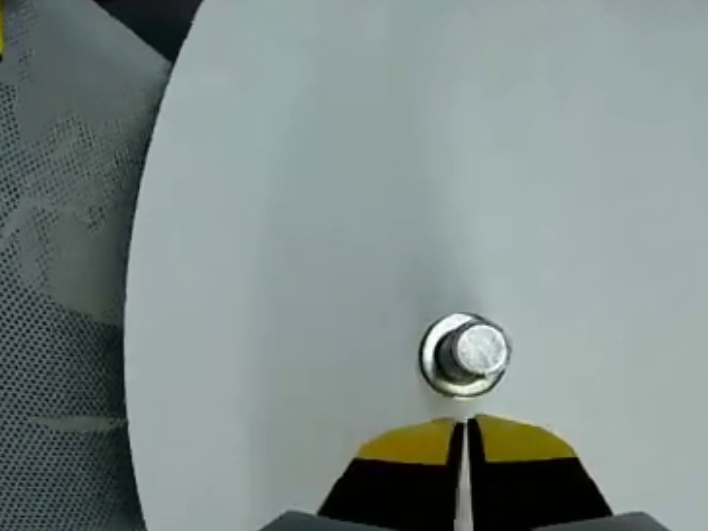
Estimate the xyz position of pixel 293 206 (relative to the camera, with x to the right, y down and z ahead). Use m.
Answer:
(-0.032, -0.030, 0.211)

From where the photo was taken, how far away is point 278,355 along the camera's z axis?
0.192m

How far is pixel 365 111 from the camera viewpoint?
0.221m

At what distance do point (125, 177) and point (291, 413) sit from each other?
7.32 inches

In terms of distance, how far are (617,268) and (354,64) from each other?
0.194m

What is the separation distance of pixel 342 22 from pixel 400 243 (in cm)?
16.4

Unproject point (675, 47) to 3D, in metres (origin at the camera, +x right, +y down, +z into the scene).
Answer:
(0.240, -0.172, 0.211)

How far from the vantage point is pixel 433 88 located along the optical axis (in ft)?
0.723

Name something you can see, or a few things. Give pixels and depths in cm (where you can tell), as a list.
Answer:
- metal threaded stud (480, 349)
- white table (617, 105): 20.3 cm
- washer (437, 359): 17.8 cm

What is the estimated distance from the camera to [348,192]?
209mm

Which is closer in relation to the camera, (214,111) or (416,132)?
(416,132)

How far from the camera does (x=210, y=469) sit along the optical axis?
0.597 feet

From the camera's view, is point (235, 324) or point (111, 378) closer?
point (235, 324)

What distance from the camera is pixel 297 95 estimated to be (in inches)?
9.07

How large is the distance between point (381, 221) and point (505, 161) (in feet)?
0.243

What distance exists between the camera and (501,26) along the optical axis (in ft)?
0.752

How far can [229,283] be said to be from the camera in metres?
0.205

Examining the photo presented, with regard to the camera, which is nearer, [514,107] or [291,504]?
[291,504]
